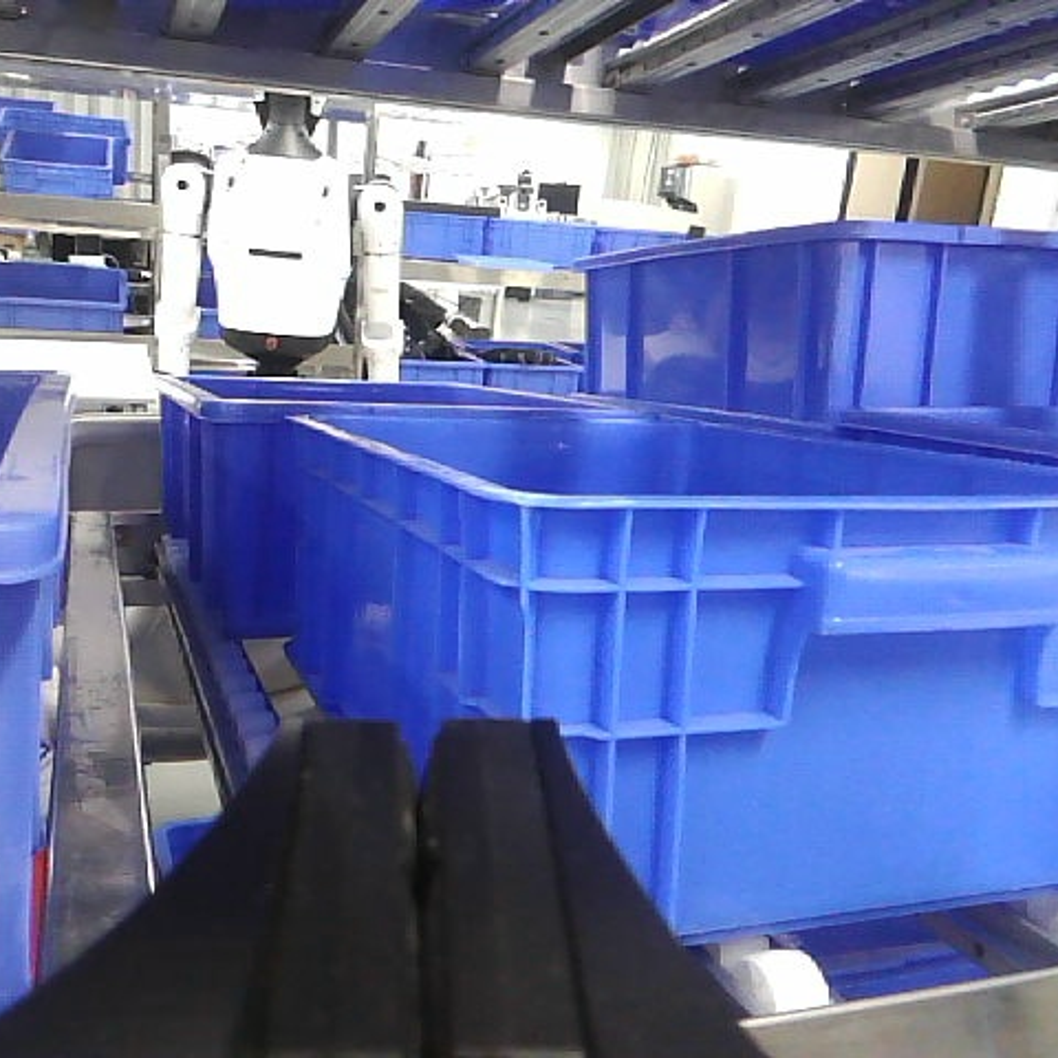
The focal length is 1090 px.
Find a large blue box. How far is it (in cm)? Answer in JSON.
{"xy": [816, 320], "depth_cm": 84.3}
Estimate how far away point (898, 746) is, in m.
0.401
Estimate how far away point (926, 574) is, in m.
0.371
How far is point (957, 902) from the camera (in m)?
0.416
